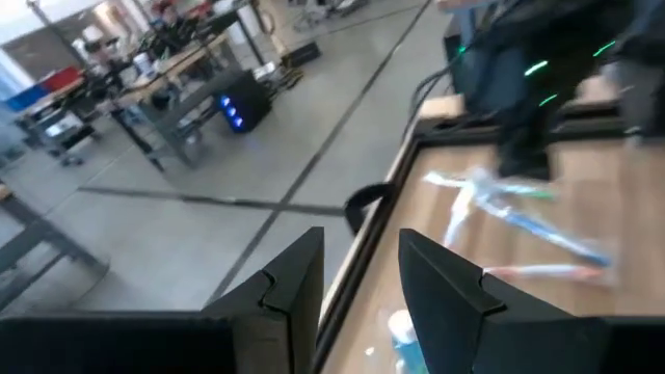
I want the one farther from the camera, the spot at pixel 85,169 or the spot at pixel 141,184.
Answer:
the spot at pixel 85,169
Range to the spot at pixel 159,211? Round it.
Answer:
about 303 centimetres
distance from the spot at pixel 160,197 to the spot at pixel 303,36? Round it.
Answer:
about 306 centimetres
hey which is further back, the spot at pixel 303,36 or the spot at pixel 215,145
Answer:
the spot at pixel 303,36
